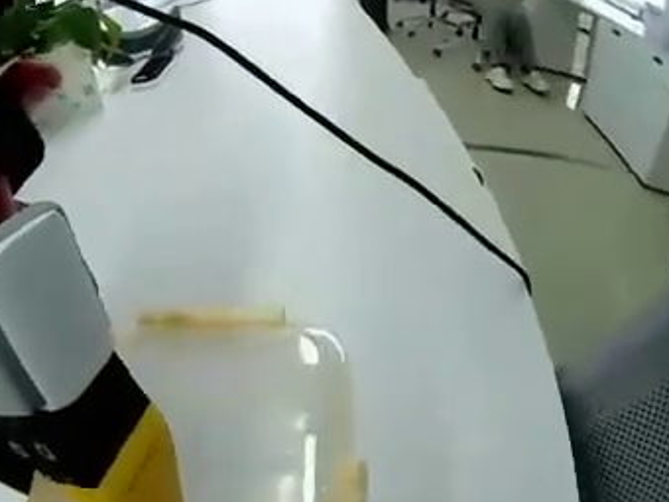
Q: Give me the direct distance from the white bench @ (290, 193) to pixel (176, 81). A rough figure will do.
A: 37cm
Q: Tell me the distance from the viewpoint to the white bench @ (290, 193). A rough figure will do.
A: 35cm
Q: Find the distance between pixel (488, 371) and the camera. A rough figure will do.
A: 23cm
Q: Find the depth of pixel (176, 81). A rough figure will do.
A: 58cm
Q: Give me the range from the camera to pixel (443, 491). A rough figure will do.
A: 18cm
